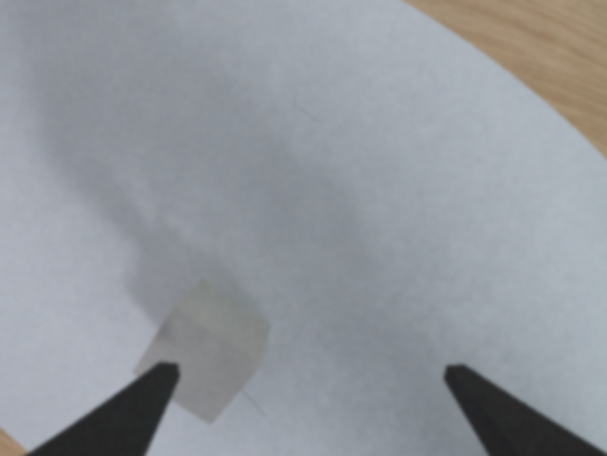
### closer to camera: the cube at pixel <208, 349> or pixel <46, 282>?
The nearer one is the cube at pixel <208, 349>.

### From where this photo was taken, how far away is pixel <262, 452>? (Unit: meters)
Roughly 0.148 meters.

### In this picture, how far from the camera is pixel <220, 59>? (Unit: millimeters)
About 125 millimeters.

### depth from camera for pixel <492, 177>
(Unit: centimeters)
13.1 centimeters or so.

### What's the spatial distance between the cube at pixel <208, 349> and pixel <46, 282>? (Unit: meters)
Estimated: 0.093 meters.

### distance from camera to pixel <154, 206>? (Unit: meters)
It's about 0.133 meters away.

